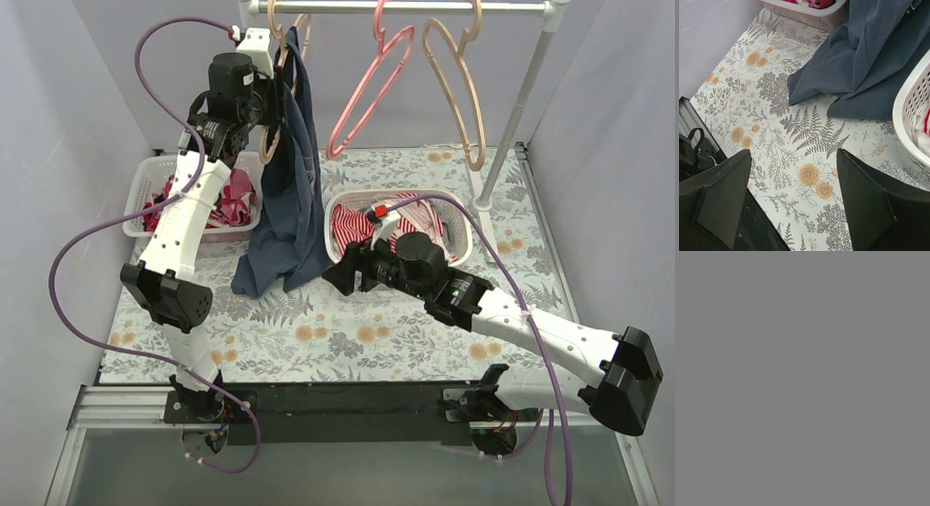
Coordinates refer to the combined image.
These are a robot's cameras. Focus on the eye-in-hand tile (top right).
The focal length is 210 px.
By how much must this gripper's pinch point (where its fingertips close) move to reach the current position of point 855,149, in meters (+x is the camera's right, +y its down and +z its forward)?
(0.096, 0.021, 0.212)

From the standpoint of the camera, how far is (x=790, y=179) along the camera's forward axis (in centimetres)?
39.3

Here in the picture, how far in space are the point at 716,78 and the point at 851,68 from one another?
44.0cm

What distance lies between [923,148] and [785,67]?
34.8 cm

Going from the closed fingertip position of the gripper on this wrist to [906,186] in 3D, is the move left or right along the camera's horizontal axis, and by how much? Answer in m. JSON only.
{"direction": "right", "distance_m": 0.048}

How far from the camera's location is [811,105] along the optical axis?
43.0 centimetres

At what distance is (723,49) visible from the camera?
0.641 m

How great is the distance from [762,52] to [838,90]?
0.312 metres

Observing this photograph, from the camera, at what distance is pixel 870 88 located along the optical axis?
0.336 m

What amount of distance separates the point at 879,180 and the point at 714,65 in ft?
2.239

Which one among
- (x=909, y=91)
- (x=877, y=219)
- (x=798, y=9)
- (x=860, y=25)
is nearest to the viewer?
(x=877, y=219)

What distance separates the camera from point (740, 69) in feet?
1.876

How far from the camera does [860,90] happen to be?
0.331 metres

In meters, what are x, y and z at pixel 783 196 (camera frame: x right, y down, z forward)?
(-0.040, 0.135, 0.388)

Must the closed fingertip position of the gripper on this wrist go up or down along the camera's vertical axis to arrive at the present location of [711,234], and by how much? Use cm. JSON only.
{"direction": "down", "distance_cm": 2.3}

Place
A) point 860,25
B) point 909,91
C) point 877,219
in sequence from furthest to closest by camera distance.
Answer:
point 860,25 → point 909,91 → point 877,219

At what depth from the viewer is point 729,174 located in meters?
0.100

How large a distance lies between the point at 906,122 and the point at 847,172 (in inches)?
7.87

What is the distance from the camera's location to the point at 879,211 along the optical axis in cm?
7.4

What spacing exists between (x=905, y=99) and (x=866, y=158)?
12.3cm

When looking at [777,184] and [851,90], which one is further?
[777,184]

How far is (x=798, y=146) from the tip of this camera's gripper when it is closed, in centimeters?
26.1

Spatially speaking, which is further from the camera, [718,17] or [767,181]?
[718,17]

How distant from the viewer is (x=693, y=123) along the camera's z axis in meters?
0.586

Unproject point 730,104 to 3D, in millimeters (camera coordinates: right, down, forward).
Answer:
(-196, -55, 539)

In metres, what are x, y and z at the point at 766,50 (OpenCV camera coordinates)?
(-0.104, -0.205, 0.553)
